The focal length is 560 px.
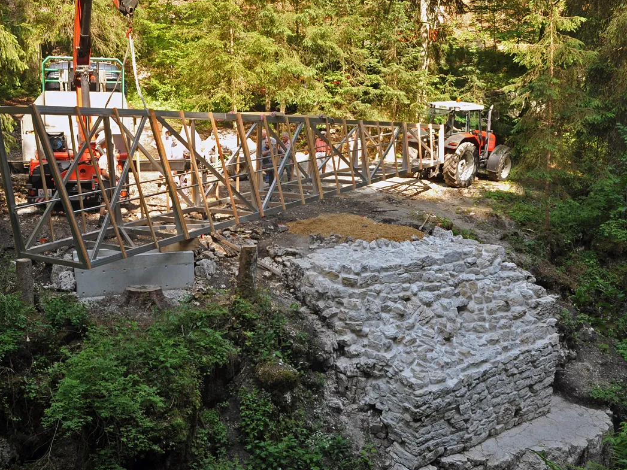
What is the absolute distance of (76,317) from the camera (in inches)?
267

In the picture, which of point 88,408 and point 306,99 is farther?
point 306,99

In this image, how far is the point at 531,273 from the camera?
11.0 m

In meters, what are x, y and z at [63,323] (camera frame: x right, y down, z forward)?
(-3.07, 1.09, 6.80)

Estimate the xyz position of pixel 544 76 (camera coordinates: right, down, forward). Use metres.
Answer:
(4.92, -3.38, 12.25)

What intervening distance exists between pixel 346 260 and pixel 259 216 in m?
1.66

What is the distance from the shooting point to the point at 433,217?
12198mm

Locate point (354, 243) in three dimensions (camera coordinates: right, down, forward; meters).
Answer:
(0.73, 0.15, 10.10)

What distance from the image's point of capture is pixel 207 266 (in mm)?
8883

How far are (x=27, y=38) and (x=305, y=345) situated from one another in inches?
363

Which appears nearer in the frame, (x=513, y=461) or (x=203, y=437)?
(x=203, y=437)

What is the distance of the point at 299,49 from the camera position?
17.7m

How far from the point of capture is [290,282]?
905cm

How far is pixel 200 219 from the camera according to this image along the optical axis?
8.65 meters

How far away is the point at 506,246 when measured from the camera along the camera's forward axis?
12.1 metres

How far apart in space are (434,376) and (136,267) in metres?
4.36

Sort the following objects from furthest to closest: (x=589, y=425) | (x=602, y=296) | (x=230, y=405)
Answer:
(x=602, y=296), (x=589, y=425), (x=230, y=405)

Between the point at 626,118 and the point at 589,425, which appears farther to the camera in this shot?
the point at 626,118

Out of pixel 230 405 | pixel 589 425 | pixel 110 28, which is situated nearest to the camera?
pixel 230 405

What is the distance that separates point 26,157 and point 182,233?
5014mm

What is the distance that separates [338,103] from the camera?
698 inches

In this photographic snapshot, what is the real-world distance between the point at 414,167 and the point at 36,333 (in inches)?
374

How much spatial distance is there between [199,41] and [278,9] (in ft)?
8.87
